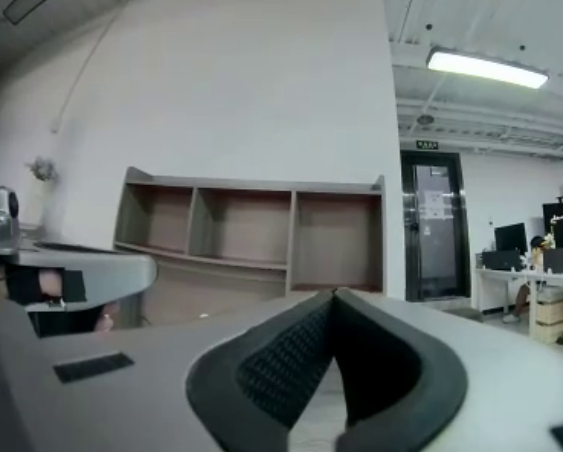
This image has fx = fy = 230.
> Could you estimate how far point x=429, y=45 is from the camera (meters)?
1.486 meters
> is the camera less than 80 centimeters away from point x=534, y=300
no
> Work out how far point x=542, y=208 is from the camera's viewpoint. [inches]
108.7 inches
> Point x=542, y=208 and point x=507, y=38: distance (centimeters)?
376.6 centimeters
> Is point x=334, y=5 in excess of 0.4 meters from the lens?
yes
